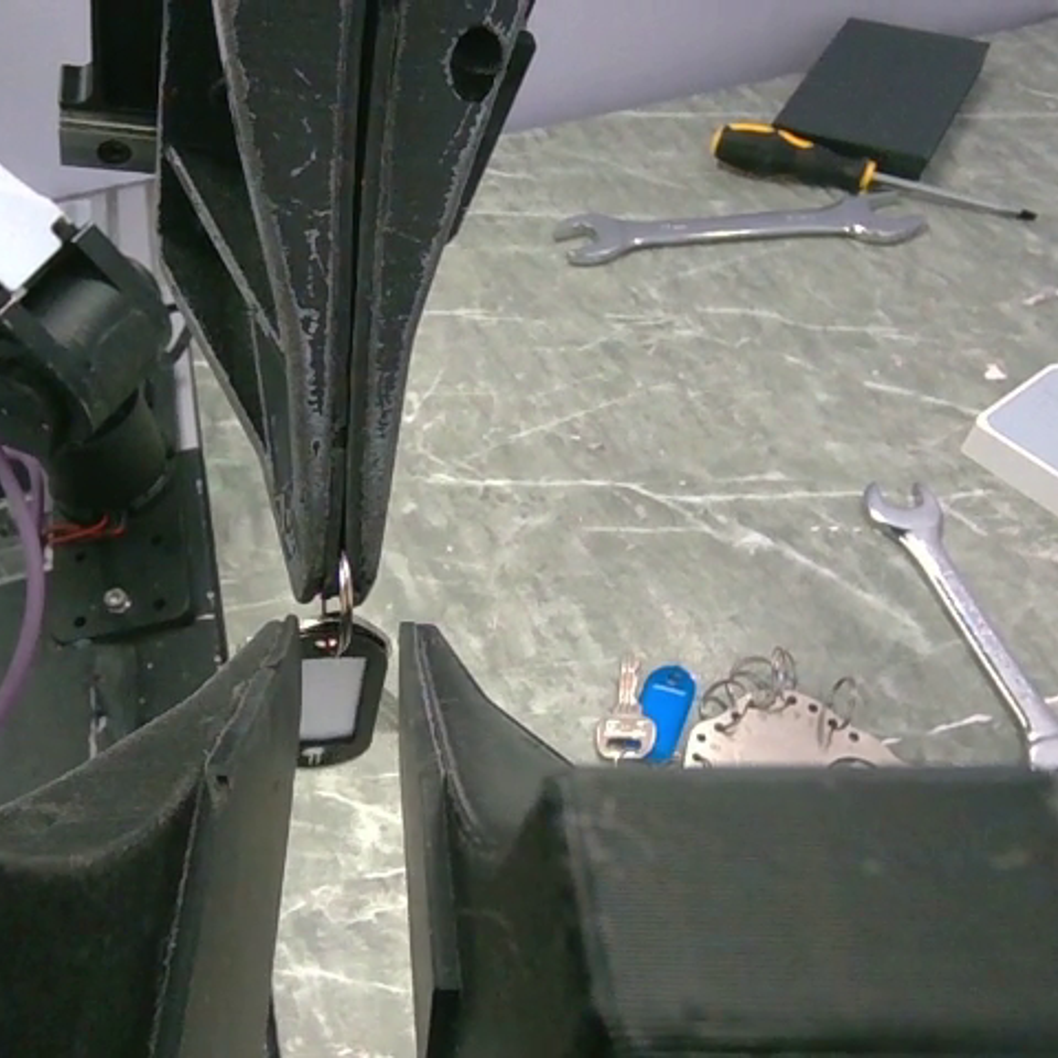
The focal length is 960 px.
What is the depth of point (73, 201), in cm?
70.9
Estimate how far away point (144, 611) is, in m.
0.47
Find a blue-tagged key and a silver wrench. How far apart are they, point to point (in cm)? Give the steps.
Blue-tagged key: at (664, 699), depth ≈ 42.0 cm
Silver wrench: at (854, 219), depth ≈ 60.0 cm
Offset across the image ≈ 32.0 cm
Depth offset = 60.0 − 42.0 = 18.0 cm
Straight-line distance = √(offset across the image² + depth offset²) = √(32.0² + 18.0²) = 36.7 cm
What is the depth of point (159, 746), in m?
0.09
